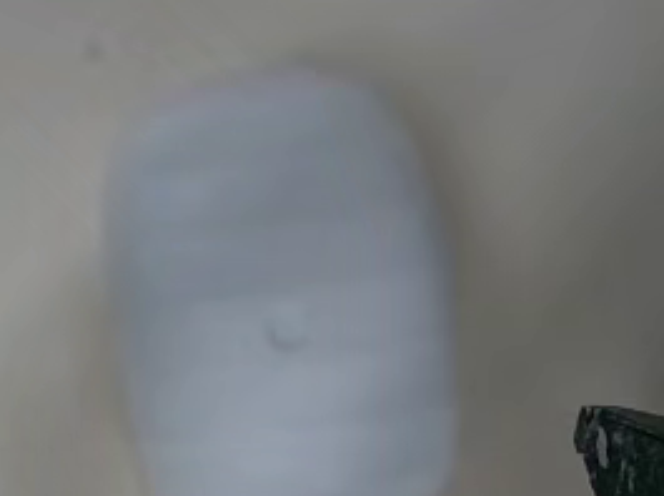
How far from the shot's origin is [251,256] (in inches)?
5.08

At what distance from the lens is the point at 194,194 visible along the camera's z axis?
5.20 inches

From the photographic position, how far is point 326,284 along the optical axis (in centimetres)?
12.9

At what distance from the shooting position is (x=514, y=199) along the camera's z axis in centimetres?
14.4

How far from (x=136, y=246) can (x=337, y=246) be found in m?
0.03

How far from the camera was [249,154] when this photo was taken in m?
0.13

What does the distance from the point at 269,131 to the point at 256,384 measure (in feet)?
0.11

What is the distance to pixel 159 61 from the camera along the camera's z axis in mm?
140

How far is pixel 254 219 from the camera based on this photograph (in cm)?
13.0

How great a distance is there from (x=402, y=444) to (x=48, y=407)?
0.05 m

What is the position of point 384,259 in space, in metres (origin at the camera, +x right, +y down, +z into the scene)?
(0.007, 0.002, 0.132)

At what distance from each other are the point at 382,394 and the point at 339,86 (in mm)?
43

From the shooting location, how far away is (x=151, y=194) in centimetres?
13.4

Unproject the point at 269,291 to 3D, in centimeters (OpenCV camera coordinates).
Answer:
(-0.8, 0.6, 12.8)

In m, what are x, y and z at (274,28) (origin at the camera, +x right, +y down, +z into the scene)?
(-0.008, -0.030, 0.141)

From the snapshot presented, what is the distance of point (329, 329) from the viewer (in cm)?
12.8
